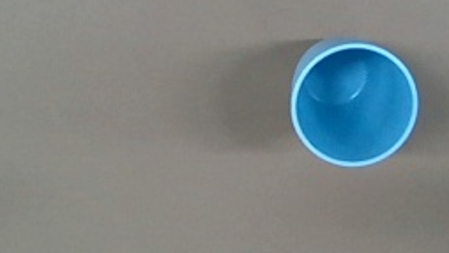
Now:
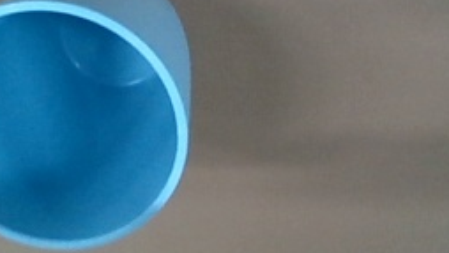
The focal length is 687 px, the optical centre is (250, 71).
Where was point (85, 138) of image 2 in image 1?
[334, 126]
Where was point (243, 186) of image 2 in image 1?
[401, 167]
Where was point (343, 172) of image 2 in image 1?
out of view
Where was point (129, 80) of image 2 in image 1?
[342, 100]
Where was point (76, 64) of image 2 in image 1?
[312, 91]
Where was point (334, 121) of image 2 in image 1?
out of view
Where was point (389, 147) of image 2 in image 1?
out of view
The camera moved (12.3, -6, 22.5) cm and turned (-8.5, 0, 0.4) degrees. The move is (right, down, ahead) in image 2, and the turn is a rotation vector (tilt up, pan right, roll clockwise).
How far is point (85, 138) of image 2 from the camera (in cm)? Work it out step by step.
Same point in image 1: (334, 126)
Lens distortion: small
With the camera's turn undone = (334, 126) rotated by (8.5, 0, -0.4) degrees = (334, 23)
Disparity in x = 334 - 85 = 249 px
Pixels from centre = 334 - 250 = 84 px
Depth = (focal length * move right - pixels from centre * move ahead) / disparity = (687 * 12.3 - 84 * 22.5) / 249 = (8450.1 - 1890) / 249 = 6560.1 / 249 = 26.3 cm
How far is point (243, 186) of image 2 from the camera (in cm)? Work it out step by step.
Same point in image 1: (401, 167)
Lens distortion: small
With the camera's turn undone = (401, 167) rotated by (8.5, 0, -0.4) degrees = (400, 63)
Disparity in x = 400 - 243 = 157 px
Pixels from centre = 400 - 250 = 150 px
Depth = (focal length * move right - pixels from centre * move ahead) / disparity = (687 * 12.3 - 150 * 22.5) / 157 = (8450.1 - 3375) / 157 = 5075.1 / 157 = 32.3 cm
